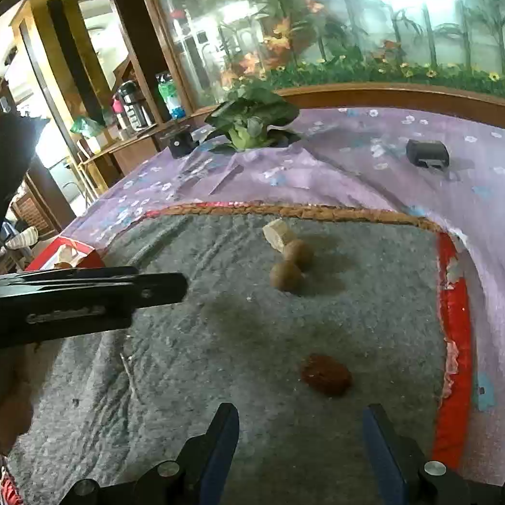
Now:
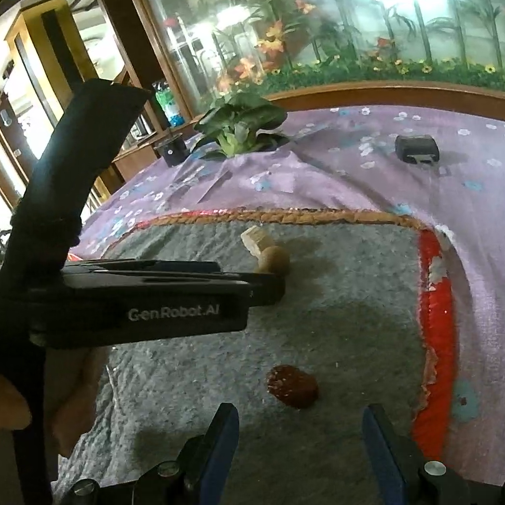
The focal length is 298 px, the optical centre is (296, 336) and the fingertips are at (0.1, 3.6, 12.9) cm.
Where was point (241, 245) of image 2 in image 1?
[261, 237]
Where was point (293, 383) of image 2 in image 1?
[325, 371]
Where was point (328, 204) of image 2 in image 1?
[344, 202]
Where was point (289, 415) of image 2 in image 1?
[321, 403]
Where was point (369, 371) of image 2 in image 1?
[395, 361]
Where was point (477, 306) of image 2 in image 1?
[490, 305]
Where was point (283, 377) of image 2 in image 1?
[317, 365]
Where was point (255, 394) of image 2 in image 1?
[286, 383]
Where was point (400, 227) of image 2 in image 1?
[418, 229]
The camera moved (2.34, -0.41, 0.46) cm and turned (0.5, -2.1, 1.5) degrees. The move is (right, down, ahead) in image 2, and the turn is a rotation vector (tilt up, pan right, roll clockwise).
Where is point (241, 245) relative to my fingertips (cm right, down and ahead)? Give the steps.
Same point in image 1: (261, 237)
Lens distortion: small
With the camera's turn undone = (261, 237) rotated by (-0.5, 2.1, -1.5) degrees = (270, 241)
Disparity in x = 270 - 241 = 29 px
Pixels from centre = 270 - 296 = -26 px
Depth = (focal length * move right - pixels from centre * move ahead) / disparity = (298 * 2.34 - (-26) * 0.46) / 29 = (697.32 - (-11.96)) / 29 = 709.28 / 29 = 24.5 cm
Right of the camera: about -4.7 cm
Down from the camera: about -7.8 cm
From the fingertips = (right, down, depth) - fingertips = (-4.7, -7.8, 24.5) - (0.1, 3.6, 12.9) = (-4.8, -11.4, 11.6) cm
Would closing now pinch that exact spot? no
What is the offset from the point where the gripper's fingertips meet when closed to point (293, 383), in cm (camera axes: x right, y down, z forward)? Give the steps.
Same point in image 1: (325, 371)
Lens distortion: small
With the camera's turn undone = (325, 371) rotated by (-0.5, 2.1, -1.5) degrees = (337, 373)
Disparity in x = 337 - 293 = 44 px
Pixels from centre = 337 - 296 = 41 px
Depth = (focal length * move right - pixels from centre * move ahead) / disparity = (298 * 2.34 - 41 * 0.46) / 44 = (697.32 - 18.86) / 44 = 678.46 / 44 = 15.4 cm
Right of the camera = (x - centre x) * depth / focal length = (293 - 296) * 15.4 / 298 = -0.2 cm
Down from the camera = (y - centre y) * depth / focal length = (383 - 336) * 15.4 / 298 = 2.4 cm
From the fingertips = (right, down, depth) - fingertips = (-0.2, 2.4, 15.4) - (0.1, 3.6, 12.9) = (-0.3, -1.2, 2.5) cm
Would closing now pinch that exact spot? no
